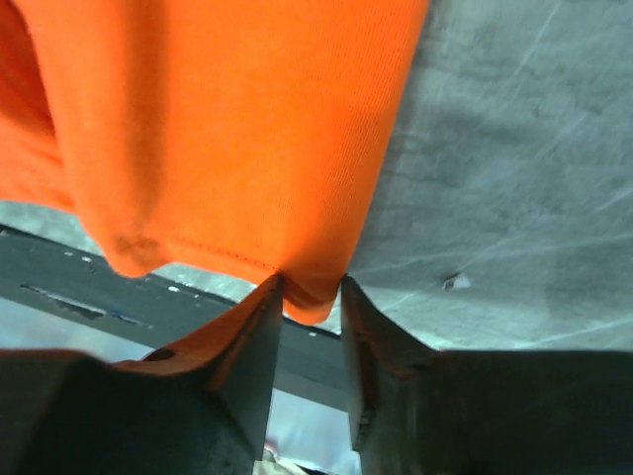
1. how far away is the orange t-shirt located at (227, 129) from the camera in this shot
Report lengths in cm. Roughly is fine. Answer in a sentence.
The depth is 10 cm.
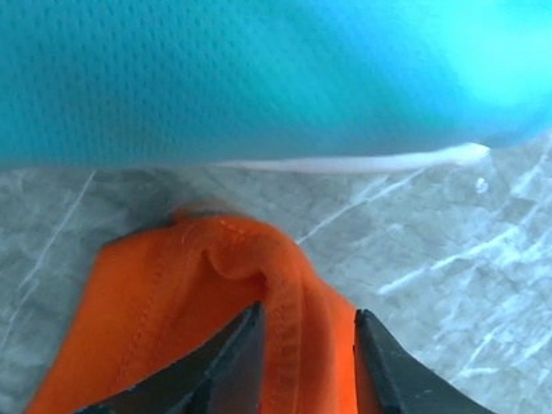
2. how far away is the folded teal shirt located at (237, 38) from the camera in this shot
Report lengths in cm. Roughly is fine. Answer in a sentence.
The depth is 7 cm.
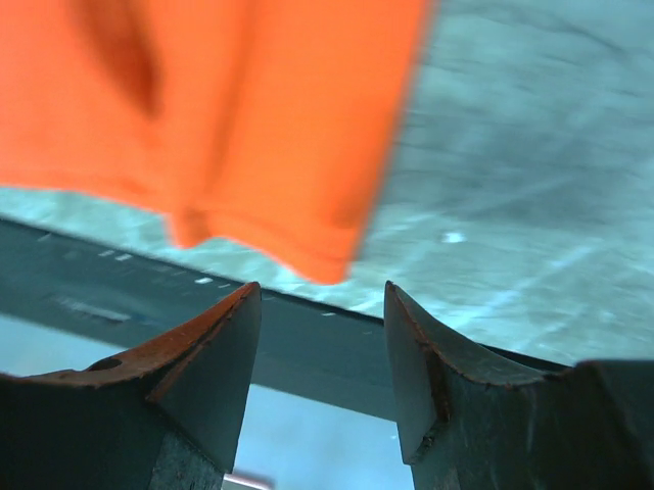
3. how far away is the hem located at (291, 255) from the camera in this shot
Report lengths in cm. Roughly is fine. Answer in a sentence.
The depth is 19 cm.
